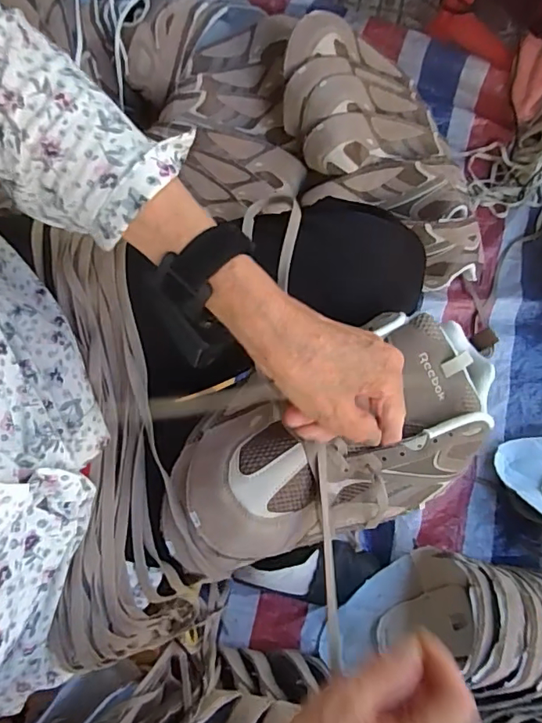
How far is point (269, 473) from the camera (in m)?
0.34
